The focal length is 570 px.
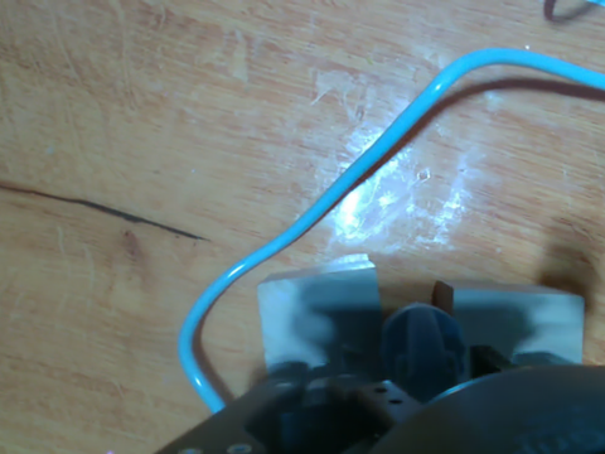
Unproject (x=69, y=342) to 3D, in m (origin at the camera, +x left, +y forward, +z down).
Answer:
(0.116, 0.289, 0.057)

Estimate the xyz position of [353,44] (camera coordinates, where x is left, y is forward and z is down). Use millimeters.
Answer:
(-25, 279, -89)

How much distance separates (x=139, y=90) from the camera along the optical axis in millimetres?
288

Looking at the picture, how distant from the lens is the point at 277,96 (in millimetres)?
282

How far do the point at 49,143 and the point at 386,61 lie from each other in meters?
0.173

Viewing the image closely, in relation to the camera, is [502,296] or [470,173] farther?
[470,173]

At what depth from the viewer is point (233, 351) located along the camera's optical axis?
0.923 feet

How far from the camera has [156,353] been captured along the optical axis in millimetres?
285

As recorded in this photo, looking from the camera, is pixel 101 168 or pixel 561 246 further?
pixel 101 168

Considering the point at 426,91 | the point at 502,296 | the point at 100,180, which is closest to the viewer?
the point at 502,296

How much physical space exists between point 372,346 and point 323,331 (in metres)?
0.021

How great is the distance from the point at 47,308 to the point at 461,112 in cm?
22.7

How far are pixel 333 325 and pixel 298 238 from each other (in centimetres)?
6.4

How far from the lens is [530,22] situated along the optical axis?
0.893ft

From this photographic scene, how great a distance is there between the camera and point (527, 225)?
0.271 meters

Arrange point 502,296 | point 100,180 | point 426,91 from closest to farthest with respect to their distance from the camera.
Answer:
1. point 502,296
2. point 426,91
3. point 100,180

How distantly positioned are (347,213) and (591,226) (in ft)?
0.381

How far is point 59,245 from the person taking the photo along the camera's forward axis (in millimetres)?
290

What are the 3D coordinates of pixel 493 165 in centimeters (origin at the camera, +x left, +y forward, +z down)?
(-9.2, 27.3, -2.9)

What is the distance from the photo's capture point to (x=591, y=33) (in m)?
0.269

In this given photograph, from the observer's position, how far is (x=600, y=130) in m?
0.268

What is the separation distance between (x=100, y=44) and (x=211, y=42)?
0.056 meters
